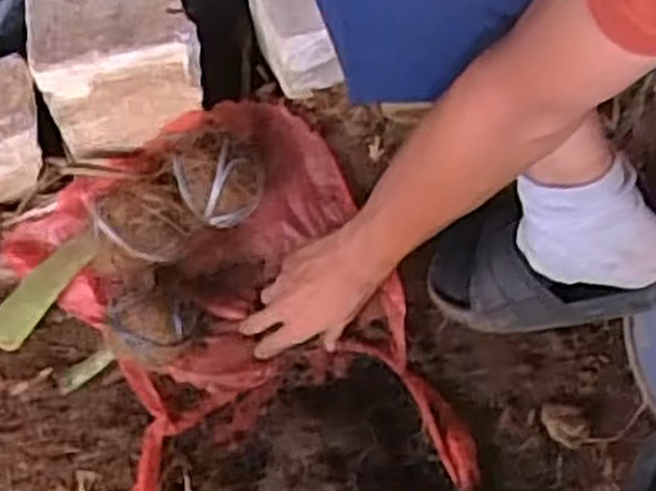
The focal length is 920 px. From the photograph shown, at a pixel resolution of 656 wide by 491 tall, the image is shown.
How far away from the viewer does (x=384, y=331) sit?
33.35 inches

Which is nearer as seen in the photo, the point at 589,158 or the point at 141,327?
the point at 589,158

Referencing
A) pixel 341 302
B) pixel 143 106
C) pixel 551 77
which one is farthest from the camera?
pixel 143 106

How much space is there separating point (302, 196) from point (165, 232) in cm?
14.2

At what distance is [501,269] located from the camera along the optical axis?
0.805 m

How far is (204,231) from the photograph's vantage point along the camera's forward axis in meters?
0.849

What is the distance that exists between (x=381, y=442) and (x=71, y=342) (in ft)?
1.019

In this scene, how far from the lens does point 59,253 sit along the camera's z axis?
2.747ft

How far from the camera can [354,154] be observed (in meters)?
0.899

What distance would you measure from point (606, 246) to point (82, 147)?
0.472m

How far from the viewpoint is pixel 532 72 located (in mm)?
452

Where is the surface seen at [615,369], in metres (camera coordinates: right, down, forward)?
(0.258, 0.112, 0.831)

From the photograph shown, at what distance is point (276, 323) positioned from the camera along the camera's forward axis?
2.568 ft

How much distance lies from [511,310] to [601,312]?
7.7cm

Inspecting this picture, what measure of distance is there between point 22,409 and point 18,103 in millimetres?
282

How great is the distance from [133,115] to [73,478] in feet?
1.104

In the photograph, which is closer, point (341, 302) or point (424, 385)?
point (341, 302)

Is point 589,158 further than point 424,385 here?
No

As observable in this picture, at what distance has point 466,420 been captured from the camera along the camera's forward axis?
819mm

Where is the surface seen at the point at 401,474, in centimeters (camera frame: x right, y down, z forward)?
(6.4, 19.9, 79.0)

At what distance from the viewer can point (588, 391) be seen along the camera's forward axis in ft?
2.723

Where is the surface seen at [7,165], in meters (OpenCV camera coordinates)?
(-0.285, -0.071, 0.807)

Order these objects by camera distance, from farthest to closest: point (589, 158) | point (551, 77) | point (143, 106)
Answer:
point (143, 106) → point (589, 158) → point (551, 77)
